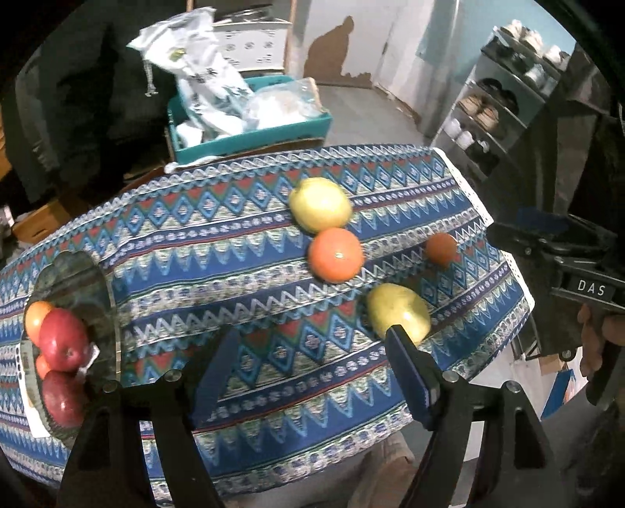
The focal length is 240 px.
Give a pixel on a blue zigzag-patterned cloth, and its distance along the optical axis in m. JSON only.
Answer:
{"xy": [242, 250], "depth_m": 0.283}

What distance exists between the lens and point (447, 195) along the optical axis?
394 millimetres

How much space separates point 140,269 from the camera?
0.228m

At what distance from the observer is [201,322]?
0.744 ft

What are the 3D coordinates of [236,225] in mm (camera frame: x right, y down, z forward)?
(-96, -49, 296)

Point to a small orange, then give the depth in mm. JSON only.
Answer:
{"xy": [441, 250], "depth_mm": 301}

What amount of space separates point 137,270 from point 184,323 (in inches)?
3.55

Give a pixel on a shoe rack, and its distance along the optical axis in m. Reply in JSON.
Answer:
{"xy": [488, 117], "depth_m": 0.681}

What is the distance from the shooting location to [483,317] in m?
0.288

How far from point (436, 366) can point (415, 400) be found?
0.052 ft

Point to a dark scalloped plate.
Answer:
(84, 273)

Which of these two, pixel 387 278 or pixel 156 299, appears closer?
pixel 156 299

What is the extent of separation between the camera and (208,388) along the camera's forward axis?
0.073m

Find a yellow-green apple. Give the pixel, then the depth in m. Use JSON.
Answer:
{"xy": [320, 205], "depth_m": 0.272}

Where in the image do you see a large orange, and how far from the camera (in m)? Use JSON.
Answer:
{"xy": [335, 254], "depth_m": 0.253}

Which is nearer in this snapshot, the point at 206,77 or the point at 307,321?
the point at 307,321

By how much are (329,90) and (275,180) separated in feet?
4.751

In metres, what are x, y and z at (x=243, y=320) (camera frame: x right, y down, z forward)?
(-0.071, 0.061, 0.244)

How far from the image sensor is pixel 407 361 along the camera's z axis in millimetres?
85

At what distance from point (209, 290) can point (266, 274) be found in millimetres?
69

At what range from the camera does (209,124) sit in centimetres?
41.5

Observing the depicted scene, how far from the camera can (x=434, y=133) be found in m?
1.187

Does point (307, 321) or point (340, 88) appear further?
point (340, 88)
